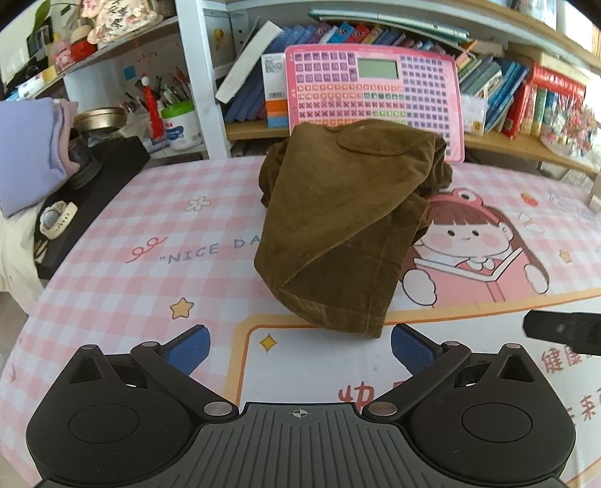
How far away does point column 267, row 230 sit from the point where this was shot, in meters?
0.191 meters

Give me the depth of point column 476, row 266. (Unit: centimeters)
26.3 centimeters

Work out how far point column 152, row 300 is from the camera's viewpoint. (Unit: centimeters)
26.3 centimeters

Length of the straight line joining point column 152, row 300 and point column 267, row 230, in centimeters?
16.4 centimeters

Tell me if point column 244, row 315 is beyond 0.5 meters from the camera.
no

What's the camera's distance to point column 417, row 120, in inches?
16.0 inches

